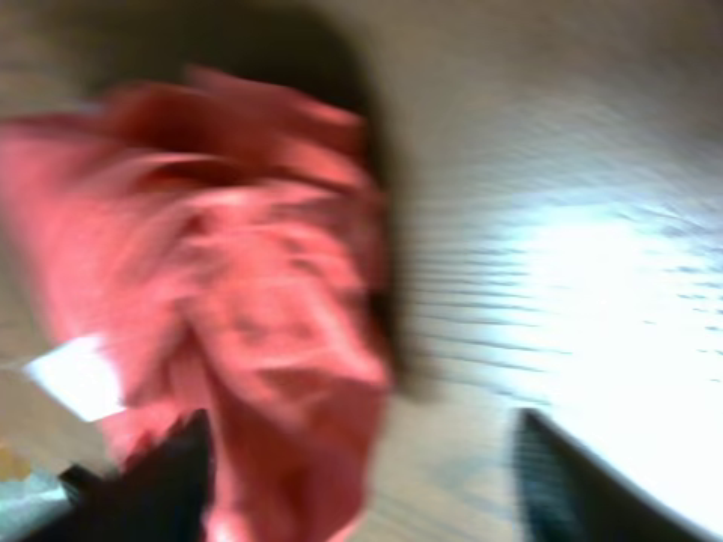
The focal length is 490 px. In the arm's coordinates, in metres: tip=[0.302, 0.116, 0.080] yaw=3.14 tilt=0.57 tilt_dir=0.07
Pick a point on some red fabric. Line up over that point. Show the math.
Red fabric: pixel (189, 202)
Going straight down, the gripper lands at: (510, 273)
Gap right in the picture ≈ -0.078 m
Gap up in the picture ≈ 0.028 m
Picture right, in the arm's axes = (cos(yaw), sin(yaw)) = (cos(3.14), sin(3.14)) = (-1.000, 0.002)
Picture up, in the arm's axes = (-sin(yaw), cos(yaw)) = (-0.002, -1.000)
Move = gap right × picture right + gap up × picture up = -0.078 × (-1.000, 0.002) + 0.028 × (-0.002, -1.000) = (0.078, -0.028) m
New position = tip + move = (0.302, 0.116) + (0.078, -0.028) = (0.380, 0.088) m
Length of the move = √(0.078² + (-0.028)²) = 0.083 m
Lined up already (within 0.02 m)? 0.083 ≥ 0.02, so no
